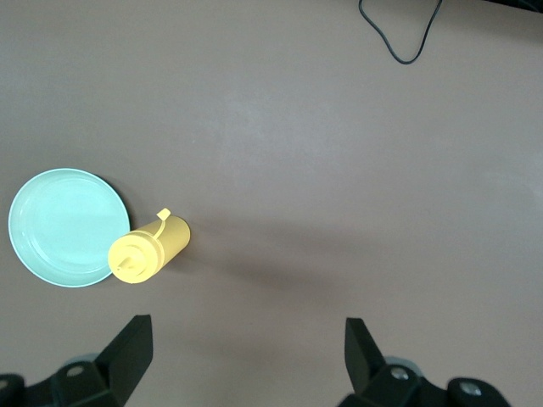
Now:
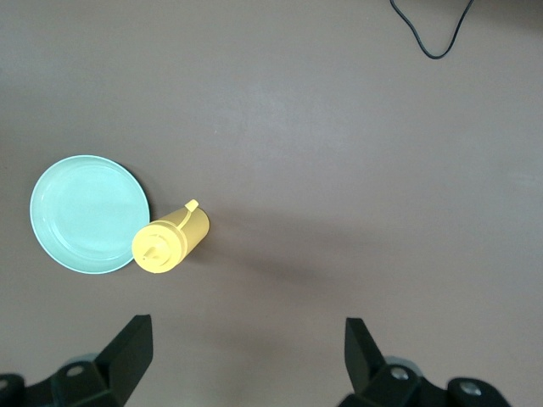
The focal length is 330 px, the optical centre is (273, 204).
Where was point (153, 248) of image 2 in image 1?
[129, 259]
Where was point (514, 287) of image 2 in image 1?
[494, 285]
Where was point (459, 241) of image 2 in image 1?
[438, 241]
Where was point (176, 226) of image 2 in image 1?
[152, 236]
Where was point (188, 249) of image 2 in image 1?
[167, 258]
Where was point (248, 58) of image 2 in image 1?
[223, 68]
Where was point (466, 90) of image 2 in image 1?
[437, 93]
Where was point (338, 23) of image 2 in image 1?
[310, 32]
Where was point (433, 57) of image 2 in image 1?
[403, 62]
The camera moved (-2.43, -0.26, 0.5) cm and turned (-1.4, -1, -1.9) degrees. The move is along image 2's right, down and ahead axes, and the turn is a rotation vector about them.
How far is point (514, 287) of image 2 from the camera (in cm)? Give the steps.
Match in image 1: (494, 285)
Lens distortion: small
With the camera's turn undone = (494, 285) rotated by (1.4, 1, 1.9) degrees = (498, 285)
Disparity in x = 498 − 514 = -16 px
Pixels from centre = 498 − 273 = 225 px
Depth = (focal length × move right − pixels from centre × move ahead) ÷ disparity = (330 × (-2.43) − 225 × 0.5) ÷ (-16) = (-801.9 − 112.5) ÷ (-16) = -914.4 ÷ (-16) = 57.1 cm
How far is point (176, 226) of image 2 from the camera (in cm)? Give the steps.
Match in image 1: (152, 236)
Lens distortion: small
With the camera's turn undone = (152, 236) rotated by (1.4, 1, 1.9) degrees = (158, 224)
Disparity in x = 158 − 176 = -18 px
Pixels from centre = 158 − 273 = -115 px
Depth = (focal length × move right − pixels from centre × move ahead) ÷ disparity = (330 × (-2.43) − (-115) × 0.5) ÷ (-18) = (-801.9 − (-57.5)) ÷ (-18) = -744.4 ÷ (-18) = 41.4 cm
